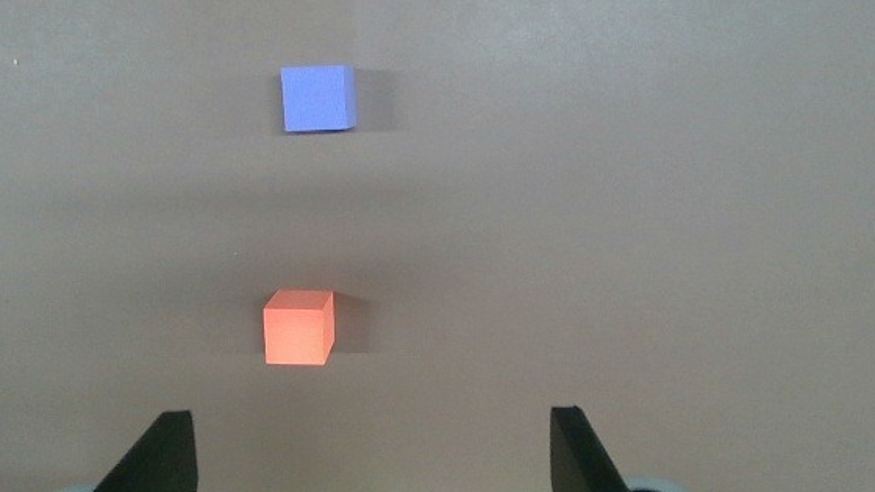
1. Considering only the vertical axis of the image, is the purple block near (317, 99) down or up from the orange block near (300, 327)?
Up.
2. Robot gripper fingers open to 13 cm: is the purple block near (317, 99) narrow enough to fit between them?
Yes.
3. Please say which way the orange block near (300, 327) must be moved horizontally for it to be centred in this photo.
Right.
